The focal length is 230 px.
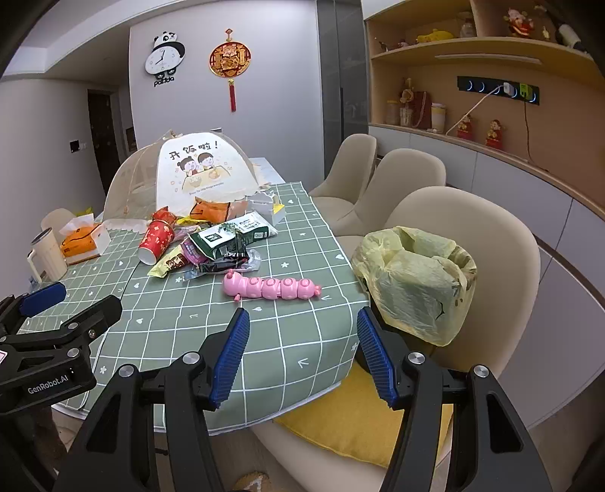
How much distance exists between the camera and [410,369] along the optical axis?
2.86 inches

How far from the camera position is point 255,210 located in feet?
1.713

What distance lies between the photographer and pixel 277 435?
38.7 cm

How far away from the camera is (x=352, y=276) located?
0.375 meters

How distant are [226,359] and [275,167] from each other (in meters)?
2.265

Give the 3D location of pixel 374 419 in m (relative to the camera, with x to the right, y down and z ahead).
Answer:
(0.137, 0.318, 0.354)

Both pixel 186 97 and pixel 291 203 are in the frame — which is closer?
pixel 291 203

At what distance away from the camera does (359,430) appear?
343 millimetres

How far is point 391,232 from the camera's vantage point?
45.1 centimetres

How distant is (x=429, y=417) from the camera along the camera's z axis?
0.049 m

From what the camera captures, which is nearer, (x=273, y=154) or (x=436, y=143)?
(x=436, y=143)

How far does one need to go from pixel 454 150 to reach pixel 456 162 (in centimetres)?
5.1

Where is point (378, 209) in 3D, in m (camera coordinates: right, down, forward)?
(0.350, -0.209, 1.034)

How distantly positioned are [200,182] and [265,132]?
1.594 meters

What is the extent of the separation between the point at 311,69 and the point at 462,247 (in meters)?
2.167

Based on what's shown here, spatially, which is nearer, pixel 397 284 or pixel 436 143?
pixel 397 284

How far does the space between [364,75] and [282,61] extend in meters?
0.943

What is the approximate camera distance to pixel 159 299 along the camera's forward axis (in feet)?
1.114

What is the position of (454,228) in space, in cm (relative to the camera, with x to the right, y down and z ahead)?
(31.1, -5.3, 40.7)

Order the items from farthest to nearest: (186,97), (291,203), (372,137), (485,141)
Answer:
(186,97) → (372,137) → (485,141) → (291,203)

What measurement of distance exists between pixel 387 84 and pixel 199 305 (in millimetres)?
1577

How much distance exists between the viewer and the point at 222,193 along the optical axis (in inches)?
26.81

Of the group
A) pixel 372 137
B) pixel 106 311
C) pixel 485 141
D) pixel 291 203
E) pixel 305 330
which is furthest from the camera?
pixel 372 137
